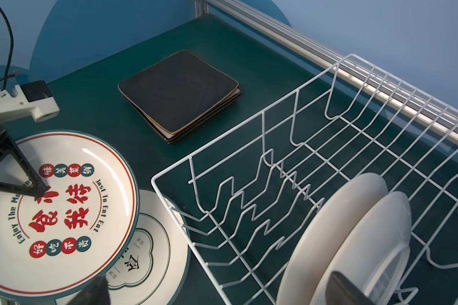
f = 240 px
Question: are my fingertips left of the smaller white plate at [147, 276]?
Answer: No.

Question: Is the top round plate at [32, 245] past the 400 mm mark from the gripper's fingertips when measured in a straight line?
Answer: No.

